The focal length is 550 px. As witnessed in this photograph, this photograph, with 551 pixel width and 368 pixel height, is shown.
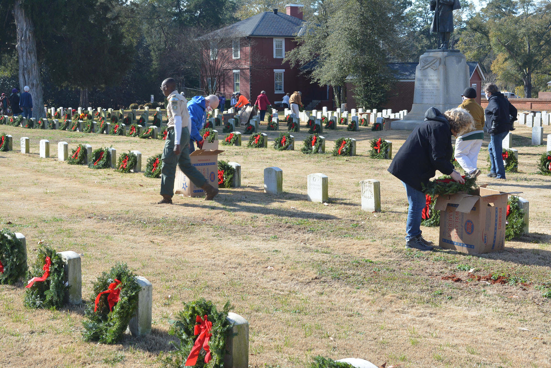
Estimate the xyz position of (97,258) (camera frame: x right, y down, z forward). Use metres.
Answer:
(-1.90, 0.79, 5.87)

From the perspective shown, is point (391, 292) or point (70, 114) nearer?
point (391, 292)

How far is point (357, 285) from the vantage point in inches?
208

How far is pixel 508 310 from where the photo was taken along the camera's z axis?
4.67 m

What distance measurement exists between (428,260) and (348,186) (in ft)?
14.5

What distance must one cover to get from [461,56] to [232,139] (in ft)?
29.6

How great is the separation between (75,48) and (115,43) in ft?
9.24

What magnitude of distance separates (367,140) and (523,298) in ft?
45.5

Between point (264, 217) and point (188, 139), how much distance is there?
165cm

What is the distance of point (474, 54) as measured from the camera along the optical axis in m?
56.3

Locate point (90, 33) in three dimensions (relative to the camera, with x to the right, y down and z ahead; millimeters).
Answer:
(-9941, -8098, 29609)

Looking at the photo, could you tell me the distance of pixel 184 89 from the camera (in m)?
49.9

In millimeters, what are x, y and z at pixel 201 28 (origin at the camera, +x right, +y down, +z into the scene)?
(-6207, -13109, 46406)

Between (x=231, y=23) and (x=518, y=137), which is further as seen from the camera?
(x=231, y=23)

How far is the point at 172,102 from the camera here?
316 inches

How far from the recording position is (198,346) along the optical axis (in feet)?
11.3

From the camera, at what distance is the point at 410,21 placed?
56375 mm

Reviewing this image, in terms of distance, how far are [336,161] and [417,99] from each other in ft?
28.5

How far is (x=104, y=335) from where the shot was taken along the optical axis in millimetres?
3992

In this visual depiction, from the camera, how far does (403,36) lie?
131ft

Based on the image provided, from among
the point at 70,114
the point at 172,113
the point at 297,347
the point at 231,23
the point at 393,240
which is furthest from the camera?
the point at 231,23

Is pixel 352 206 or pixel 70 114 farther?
pixel 70 114

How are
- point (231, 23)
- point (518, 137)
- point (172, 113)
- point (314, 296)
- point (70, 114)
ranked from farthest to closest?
1. point (231, 23)
2. point (70, 114)
3. point (518, 137)
4. point (172, 113)
5. point (314, 296)
